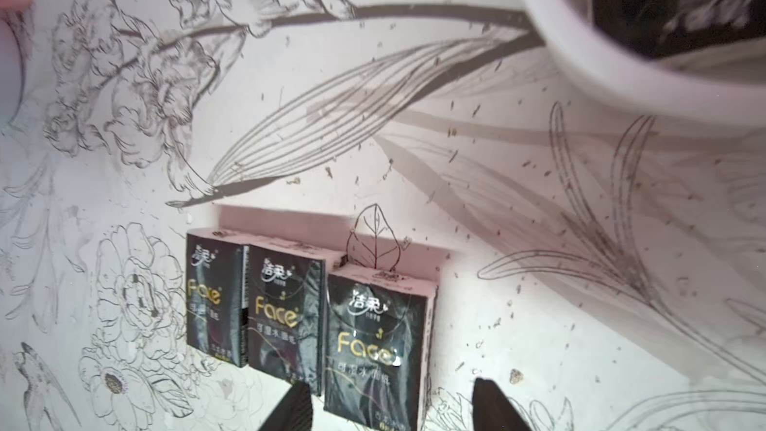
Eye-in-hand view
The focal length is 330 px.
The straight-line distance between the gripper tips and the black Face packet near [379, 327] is 4cm.
